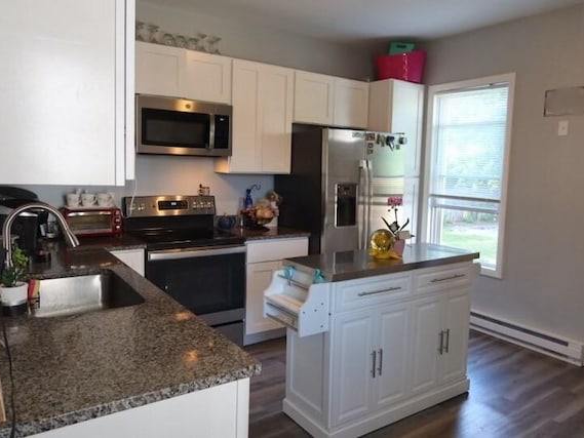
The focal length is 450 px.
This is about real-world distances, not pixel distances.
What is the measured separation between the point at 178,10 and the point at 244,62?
2.26 feet

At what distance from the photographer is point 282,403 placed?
106 inches

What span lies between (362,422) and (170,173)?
2.44 metres

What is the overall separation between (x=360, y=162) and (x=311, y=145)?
0.45 metres

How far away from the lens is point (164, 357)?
1.19 metres

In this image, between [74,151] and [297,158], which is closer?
[74,151]

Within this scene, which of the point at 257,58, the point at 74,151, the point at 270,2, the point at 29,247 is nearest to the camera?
the point at 74,151

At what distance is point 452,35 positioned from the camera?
423 cm

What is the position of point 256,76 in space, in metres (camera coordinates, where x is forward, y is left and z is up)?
(3.72, 0.29, 1.17)

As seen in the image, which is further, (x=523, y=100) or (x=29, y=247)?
(x=523, y=100)

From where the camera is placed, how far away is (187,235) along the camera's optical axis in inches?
137

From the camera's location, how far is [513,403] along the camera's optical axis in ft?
9.21

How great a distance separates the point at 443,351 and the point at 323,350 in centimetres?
92

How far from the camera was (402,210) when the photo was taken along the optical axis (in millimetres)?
4456

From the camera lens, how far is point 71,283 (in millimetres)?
2041

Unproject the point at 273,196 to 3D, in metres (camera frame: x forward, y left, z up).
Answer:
(4.08, 0.17, 0.20)

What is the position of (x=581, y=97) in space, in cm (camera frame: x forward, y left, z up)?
(337, -217, 91)

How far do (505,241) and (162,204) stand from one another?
2949mm

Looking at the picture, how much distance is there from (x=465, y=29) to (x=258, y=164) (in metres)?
2.22

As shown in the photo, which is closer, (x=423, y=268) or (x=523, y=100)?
(x=423, y=268)

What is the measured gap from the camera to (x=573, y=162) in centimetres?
344

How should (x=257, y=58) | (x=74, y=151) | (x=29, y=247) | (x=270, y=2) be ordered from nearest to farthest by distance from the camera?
(x=74, y=151), (x=29, y=247), (x=270, y=2), (x=257, y=58)

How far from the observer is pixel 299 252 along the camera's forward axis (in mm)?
3761
